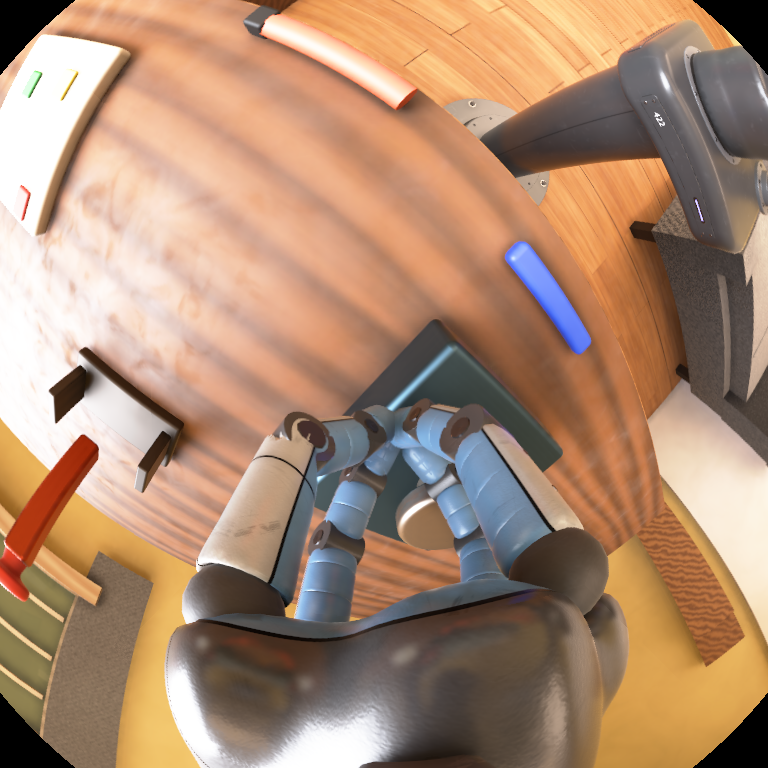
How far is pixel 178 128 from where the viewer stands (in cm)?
10.1

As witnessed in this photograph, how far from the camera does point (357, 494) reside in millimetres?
119

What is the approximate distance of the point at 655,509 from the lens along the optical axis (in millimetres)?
408

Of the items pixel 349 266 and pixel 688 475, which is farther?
pixel 688 475

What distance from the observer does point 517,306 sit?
0.180 m

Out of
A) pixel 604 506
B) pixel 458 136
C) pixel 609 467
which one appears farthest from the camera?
pixel 604 506

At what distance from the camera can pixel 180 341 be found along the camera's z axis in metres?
0.171

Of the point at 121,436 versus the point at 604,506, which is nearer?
the point at 121,436

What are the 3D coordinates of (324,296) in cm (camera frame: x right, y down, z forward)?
(-3.5, -5.2, 16.8)

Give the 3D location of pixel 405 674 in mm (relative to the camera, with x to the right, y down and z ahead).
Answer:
(2, 27, 18)

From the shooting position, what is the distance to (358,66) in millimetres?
88

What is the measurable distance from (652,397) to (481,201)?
6.987ft

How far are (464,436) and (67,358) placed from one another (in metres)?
0.327

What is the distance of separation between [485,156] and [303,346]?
16.4 cm

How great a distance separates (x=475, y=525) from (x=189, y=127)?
10.51 inches

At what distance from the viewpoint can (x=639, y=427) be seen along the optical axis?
25.8 cm

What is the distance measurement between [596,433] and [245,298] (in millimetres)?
334

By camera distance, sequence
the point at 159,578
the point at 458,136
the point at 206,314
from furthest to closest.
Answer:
1. the point at 159,578
2. the point at 206,314
3. the point at 458,136

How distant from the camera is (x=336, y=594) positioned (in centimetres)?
8.5

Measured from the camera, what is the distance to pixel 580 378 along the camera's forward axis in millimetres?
214

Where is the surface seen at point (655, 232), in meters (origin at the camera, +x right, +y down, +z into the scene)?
(1.071, -0.597, 0.708)

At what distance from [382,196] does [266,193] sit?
6.6 centimetres
